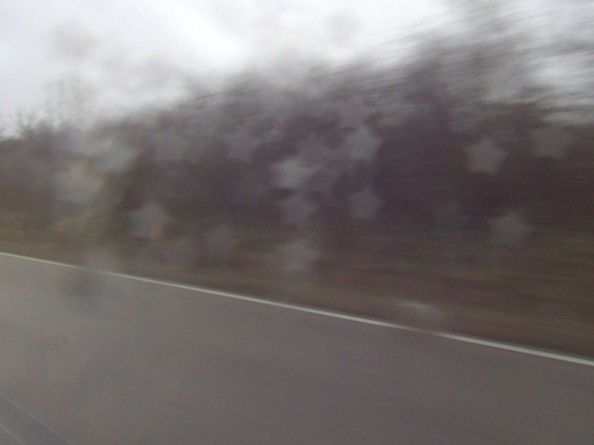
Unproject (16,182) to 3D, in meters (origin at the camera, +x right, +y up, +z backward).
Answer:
(-14.62, 2.09, -28.60)

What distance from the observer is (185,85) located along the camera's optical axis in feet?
60.7

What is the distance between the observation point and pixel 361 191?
1305 cm

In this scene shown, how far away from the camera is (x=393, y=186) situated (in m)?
11.7

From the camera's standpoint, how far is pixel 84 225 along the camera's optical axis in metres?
20.9

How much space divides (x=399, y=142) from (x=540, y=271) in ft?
15.3

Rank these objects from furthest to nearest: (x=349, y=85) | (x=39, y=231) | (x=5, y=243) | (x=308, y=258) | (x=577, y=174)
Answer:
(x=39, y=231), (x=5, y=243), (x=349, y=85), (x=308, y=258), (x=577, y=174)

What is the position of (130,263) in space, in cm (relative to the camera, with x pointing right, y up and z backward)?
(-387, -92, -1275)

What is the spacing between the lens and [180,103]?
18.8 m

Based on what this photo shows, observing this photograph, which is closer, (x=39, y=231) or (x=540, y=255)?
(x=540, y=255)

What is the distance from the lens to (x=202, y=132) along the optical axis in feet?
57.9

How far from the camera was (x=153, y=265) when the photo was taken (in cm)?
1355

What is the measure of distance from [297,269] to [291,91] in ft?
17.3

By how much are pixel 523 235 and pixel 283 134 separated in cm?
755

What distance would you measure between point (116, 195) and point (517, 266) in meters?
17.0

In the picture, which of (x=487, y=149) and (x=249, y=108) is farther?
(x=249, y=108)

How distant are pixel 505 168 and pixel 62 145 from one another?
23.5 meters

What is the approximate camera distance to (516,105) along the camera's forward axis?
31.2 feet

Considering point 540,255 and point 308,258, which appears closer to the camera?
point 540,255

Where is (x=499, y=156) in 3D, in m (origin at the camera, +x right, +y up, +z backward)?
(3.82, 1.20, -9.73)

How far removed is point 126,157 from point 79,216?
339 centimetres

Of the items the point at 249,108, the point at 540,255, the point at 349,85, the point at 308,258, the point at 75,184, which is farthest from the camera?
the point at 75,184

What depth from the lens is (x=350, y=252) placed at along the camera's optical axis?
11.1 m
